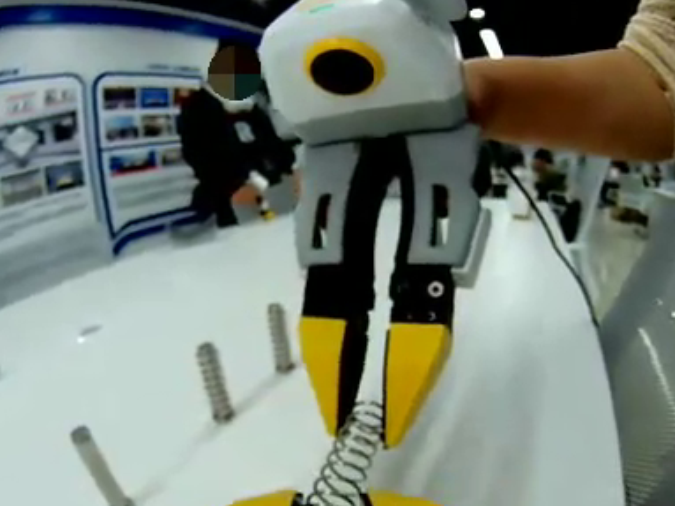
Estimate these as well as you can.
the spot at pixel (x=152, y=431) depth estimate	221 millimetres
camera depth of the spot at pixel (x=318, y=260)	151 millimetres
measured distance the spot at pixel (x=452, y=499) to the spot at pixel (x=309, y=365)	105 millimetres
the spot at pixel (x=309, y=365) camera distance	138 millimetres
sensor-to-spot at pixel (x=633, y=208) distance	4161 millimetres
